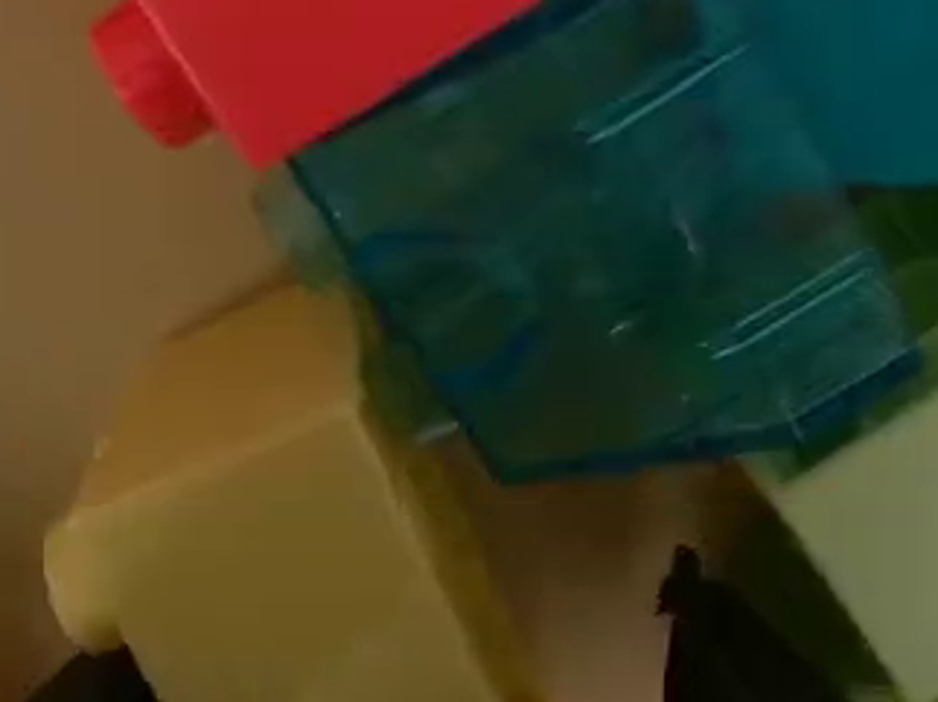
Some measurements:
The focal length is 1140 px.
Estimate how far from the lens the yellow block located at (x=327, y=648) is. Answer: 7.0 cm.
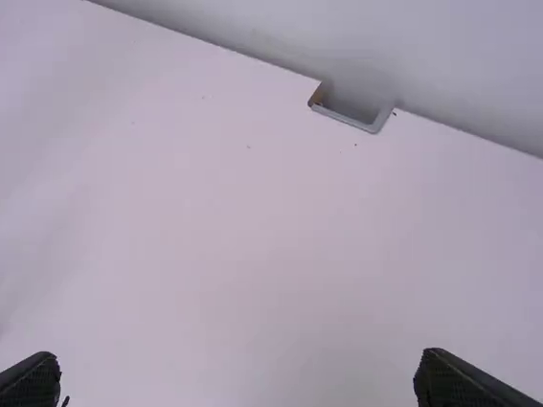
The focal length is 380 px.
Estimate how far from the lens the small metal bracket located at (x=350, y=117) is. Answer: 31.5 cm.
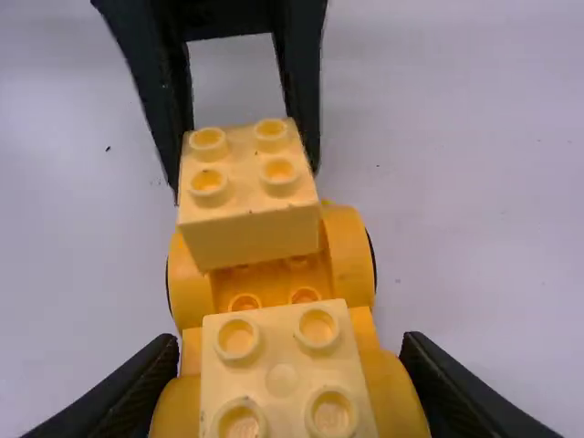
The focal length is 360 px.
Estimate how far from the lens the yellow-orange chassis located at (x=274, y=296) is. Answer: 9.8 cm.
